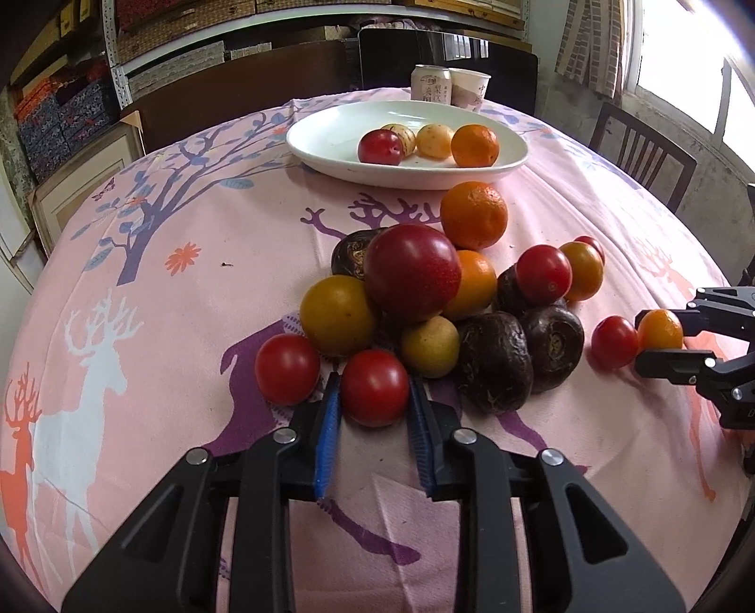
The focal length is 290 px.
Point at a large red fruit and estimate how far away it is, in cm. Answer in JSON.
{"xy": [413, 269], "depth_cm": 10.1}
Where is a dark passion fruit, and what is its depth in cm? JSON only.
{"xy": [347, 260], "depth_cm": 15.1}
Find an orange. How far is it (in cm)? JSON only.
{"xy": [473, 211], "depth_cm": 15.8}
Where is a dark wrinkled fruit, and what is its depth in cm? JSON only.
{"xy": [494, 369], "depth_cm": 10.1}
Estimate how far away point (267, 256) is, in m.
0.18
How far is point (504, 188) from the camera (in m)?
0.23
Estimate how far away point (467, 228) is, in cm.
16.3
